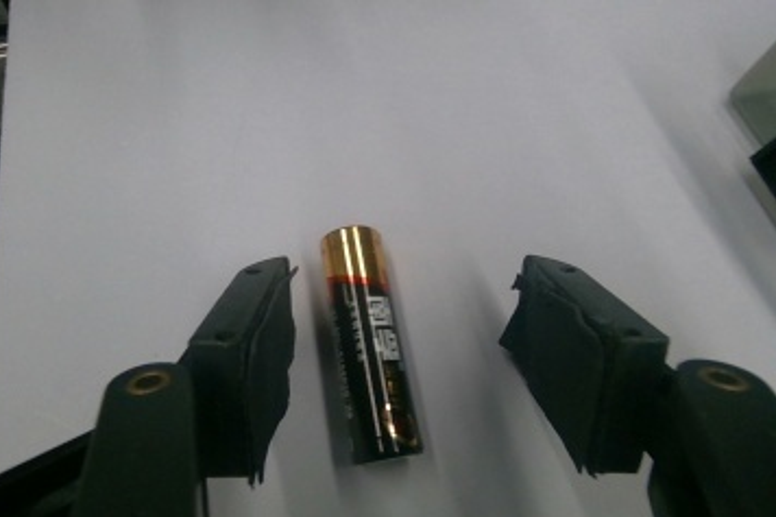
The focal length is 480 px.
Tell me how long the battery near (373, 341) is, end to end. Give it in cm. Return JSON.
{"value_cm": 4.8}

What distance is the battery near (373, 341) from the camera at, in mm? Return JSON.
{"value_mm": 95}

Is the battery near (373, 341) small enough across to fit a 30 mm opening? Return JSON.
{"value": true}

